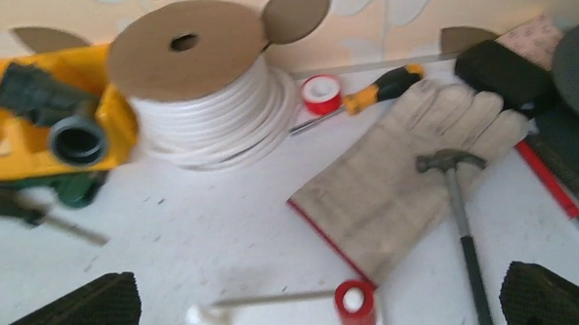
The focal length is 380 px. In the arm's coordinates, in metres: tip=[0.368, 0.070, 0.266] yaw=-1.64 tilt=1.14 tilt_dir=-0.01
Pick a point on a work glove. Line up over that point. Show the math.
Work glove: at (369, 203)
Spot straight below the gripper: below the image
Offset right in the image ≈ 0.021 m
Offset up in the image ≈ 0.164 m
Image right, in the arm's axes = (cos(yaw), sin(yaw)) = (cos(-1.64), sin(-1.64)) = (-0.069, -0.998)
Image up, in the arm's axes = (-sin(yaw), cos(yaw)) = (0.998, -0.069)
Move = offset right · image right + offset up · image up = 0.021 · (-0.069, -0.998) + 0.164 · (0.998, -0.069) = (0.162, -0.032) m
Target = tip + move = (0.368, 0.070) + (0.162, -0.032) = (0.530, 0.038) m
Length of the move = √(0.162² + (-0.032)²) = 0.165 m
Lined up already (within 0.02 m)? 0.165 ≥ 0.02, so no
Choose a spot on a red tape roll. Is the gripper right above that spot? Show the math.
Red tape roll: at (354, 296)
Spot straight below the gripper: below the image
Offset right in the image ≈ 0.003 m
Offset up in the image ≈ 0.056 m
Image right, in the arm's axes = (cos(yaw), sin(yaw)) = (cos(-1.64), sin(-1.64)) = (-0.069, -0.998)
Image up, in the arm's axes = (-sin(yaw), cos(yaw)) = (0.998, -0.069)
Move = offset right · image right + offset up · image up = 0.003 · (-0.069, -0.998) + 0.056 · (0.998, -0.069) = (0.056, -0.007) m
Target = tip + move = (0.368, 0.070) + (0.056, -0.007) = (0.424, 0.063) m
Length of the move = √(0.056² + (-0.007)²) = 0.056 m
Lined up (within 0.02 m)? 0.056 ≥ 0.02, so no
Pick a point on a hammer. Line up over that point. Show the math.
Hammer: at (445, 159)
Spot straight below the gripper: below the image
Offset right in the image ≈ 0.098 m
Offset up in the image ≈ 0.193 m
Image right, in the arm's axes = (cos(yaw), sin(yaw)) = (cos(-1.64), sin(-1.64)) = (-0.069, -0.998)
Image up, in the arm's axes = (-sin(yaw), cos(yaw)) = (0.998, -0.069)
Move = offset right · image right + offset up · image up = 0.098 · (-0.069, -0.998) + 0.193 · (0.998, -0.069) = (0.186, -0.111) m
Target = tip + move = (0.368, 0.070) + (0.186, -0.111) = (0.554, -0.041) m
Length of the move = √(0.186² + (-0.111)²) = 0.217 m
Lined up already (within 0.02 m)? 0.217 ≥ 0.02, so no
